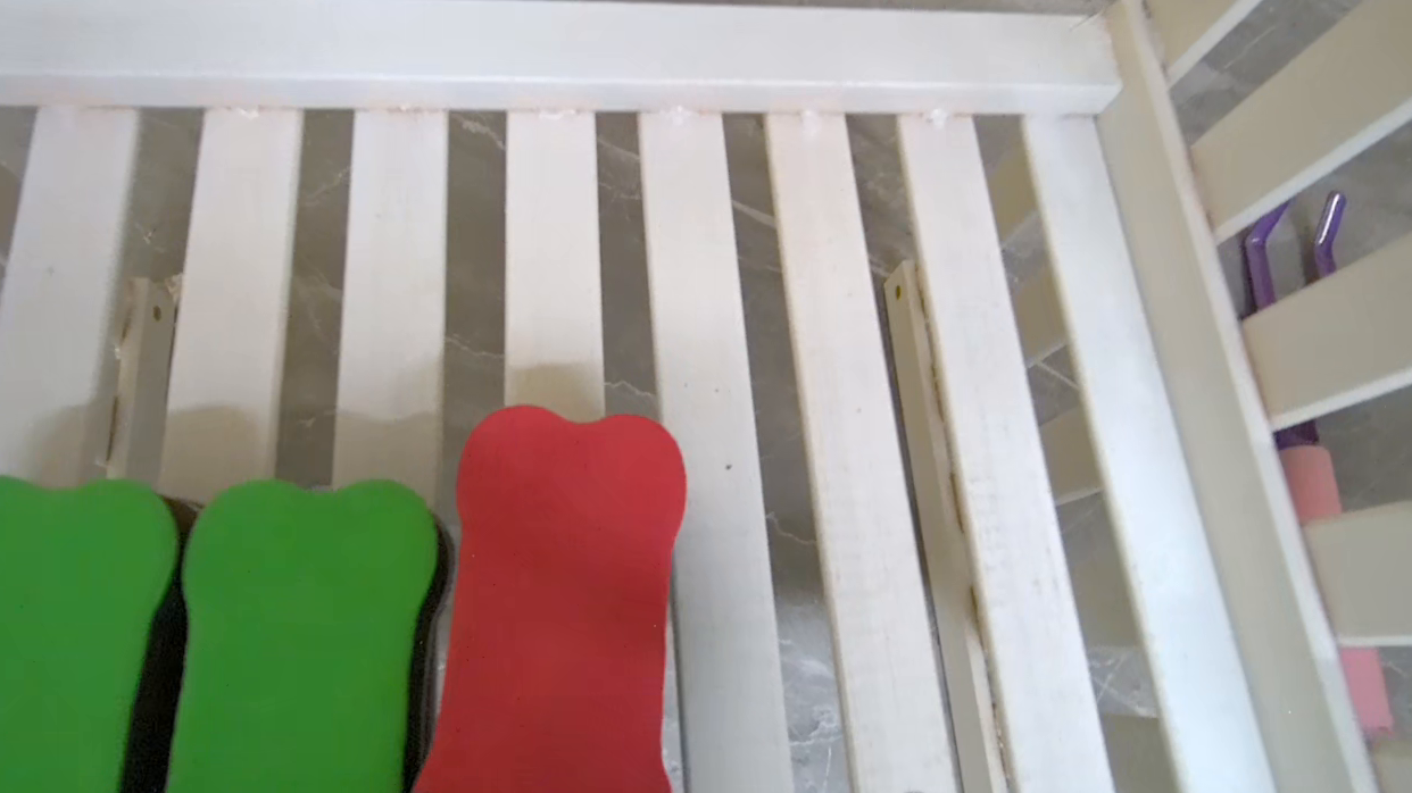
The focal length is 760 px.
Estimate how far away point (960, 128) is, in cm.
18.2
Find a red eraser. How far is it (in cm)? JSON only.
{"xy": [550, 775], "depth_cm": 11.2}
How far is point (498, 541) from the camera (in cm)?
12.2
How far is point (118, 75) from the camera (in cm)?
15.1
